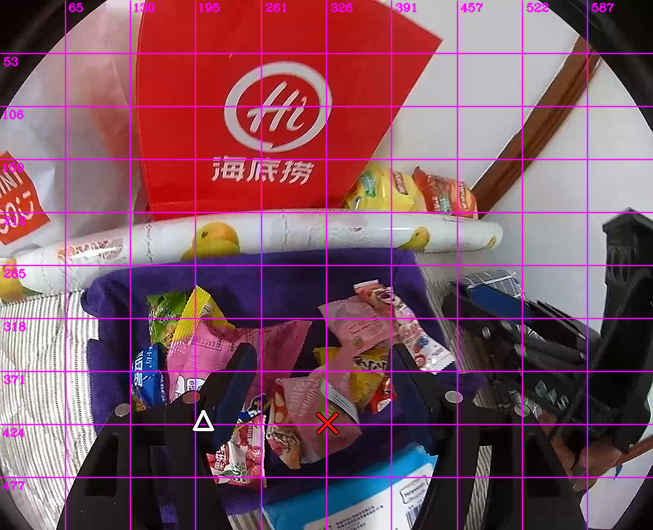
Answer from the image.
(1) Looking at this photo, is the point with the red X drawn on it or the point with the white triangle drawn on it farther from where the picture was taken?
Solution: I think the point with the red X drawn on it.
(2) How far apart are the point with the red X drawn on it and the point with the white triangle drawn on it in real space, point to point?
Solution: Looks like 3.4 inches.
